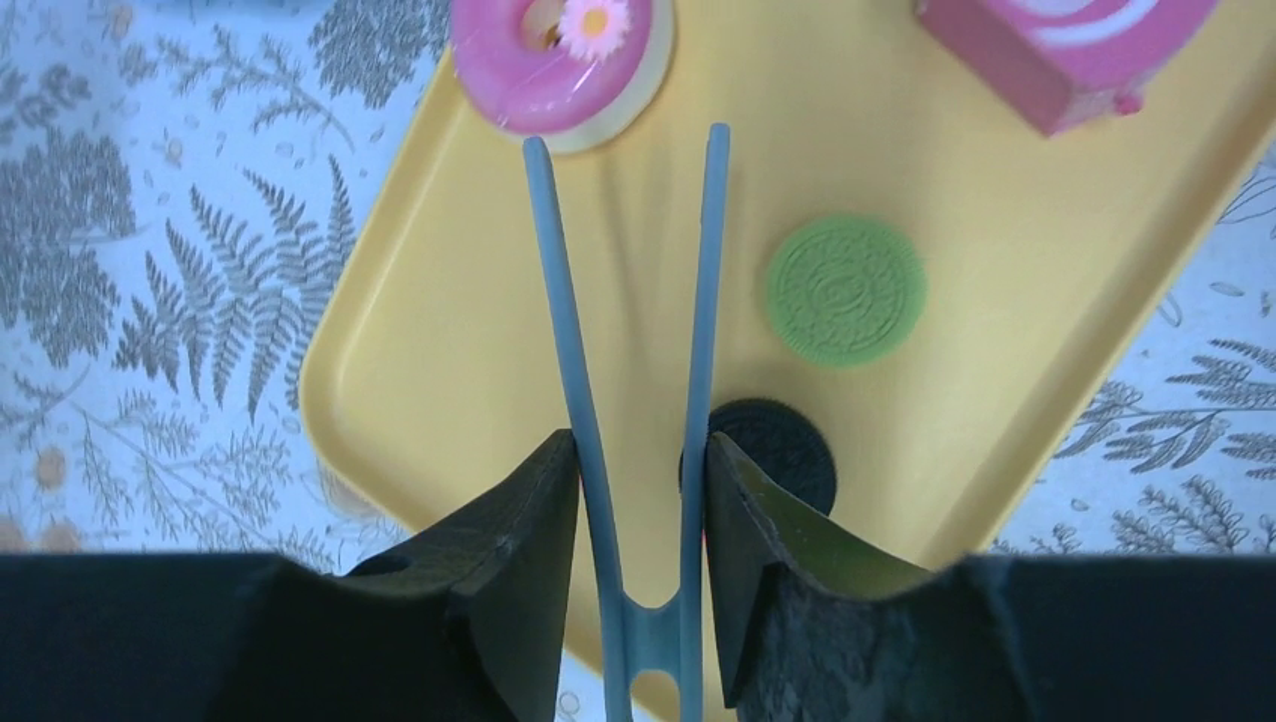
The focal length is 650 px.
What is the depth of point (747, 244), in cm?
20.1
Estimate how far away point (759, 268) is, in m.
0.20
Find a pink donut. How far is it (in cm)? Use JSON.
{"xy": [551, 97], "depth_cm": 18.7}
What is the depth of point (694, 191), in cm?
20.5
